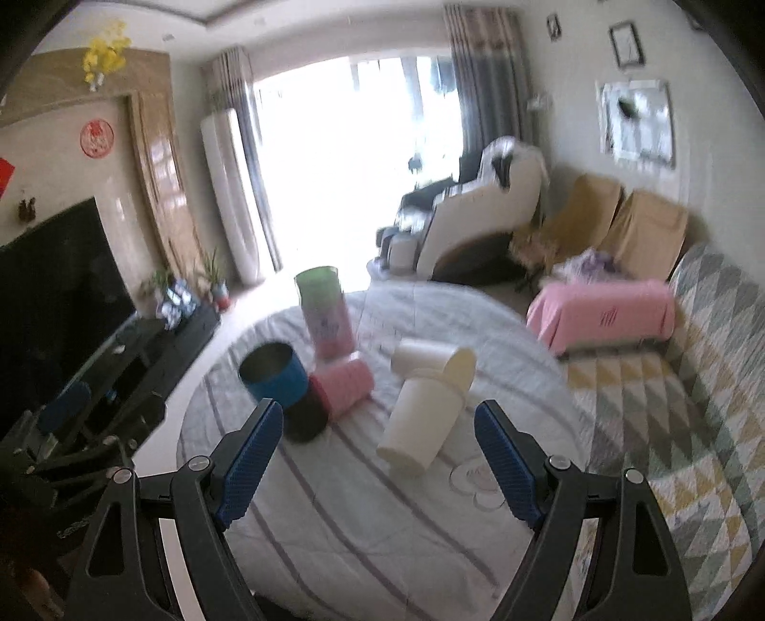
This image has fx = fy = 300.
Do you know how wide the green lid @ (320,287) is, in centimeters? The green lid @ (320,287): about 5.5 centimeters.
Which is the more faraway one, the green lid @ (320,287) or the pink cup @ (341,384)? The more distant is the green lid.
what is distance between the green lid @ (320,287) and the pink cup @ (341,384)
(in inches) Close to 5.3 inches.
